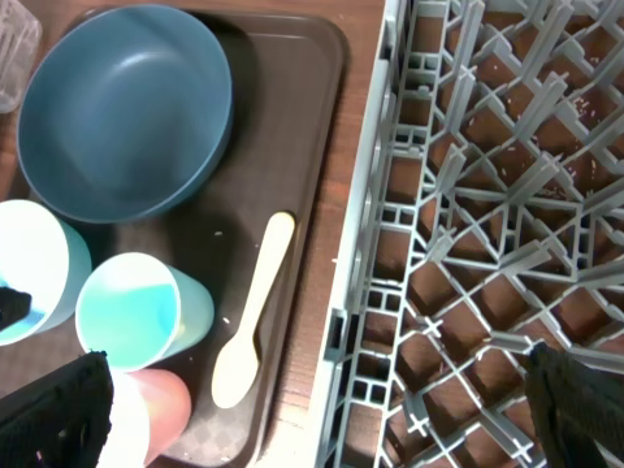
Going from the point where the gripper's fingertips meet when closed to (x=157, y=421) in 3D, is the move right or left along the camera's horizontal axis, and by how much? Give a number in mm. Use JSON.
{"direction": "left", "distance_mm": 102}

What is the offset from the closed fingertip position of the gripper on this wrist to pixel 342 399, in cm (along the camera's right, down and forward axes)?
(2.3, 8.5, 20.8)

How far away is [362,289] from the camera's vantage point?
300 millimetres

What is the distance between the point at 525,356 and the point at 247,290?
21.5 centimetres

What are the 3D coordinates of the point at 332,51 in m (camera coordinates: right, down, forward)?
(0.019, -0.167, 0.383)

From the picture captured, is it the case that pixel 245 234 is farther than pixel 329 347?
Yes

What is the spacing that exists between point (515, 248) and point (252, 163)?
0.225 meters

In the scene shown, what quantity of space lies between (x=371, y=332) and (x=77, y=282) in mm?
243

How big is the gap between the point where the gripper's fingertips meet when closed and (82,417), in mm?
47

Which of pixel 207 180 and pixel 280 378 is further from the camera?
pixel 207 180

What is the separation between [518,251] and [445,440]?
0.142m

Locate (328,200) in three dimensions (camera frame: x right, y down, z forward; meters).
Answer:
(0.014, -0.028, 0.355)

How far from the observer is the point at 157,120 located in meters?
0.399

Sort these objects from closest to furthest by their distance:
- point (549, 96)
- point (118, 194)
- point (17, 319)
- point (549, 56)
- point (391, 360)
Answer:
point (17, 319) → point (549, 96) → point (391, 360) → point (549, 56) → point (118, 194)

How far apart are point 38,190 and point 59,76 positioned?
119 millimetres

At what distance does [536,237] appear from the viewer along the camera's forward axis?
1.022 feet

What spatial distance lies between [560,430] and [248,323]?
0.280m

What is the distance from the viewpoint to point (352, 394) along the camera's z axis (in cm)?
31.1

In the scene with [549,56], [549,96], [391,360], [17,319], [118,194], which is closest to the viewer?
[17,319]

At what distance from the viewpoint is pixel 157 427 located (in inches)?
11.05

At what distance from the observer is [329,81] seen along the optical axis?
1.241 ft

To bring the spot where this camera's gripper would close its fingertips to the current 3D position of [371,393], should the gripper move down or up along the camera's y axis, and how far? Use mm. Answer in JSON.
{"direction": "down", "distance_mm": 82}

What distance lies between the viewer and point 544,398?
0.274ft

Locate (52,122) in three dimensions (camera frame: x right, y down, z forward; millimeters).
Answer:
(-243, -104, 391)

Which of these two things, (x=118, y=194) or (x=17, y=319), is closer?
(x=17, y=319)

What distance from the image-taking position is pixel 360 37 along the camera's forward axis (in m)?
0.383

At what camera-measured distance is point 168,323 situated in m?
0.343
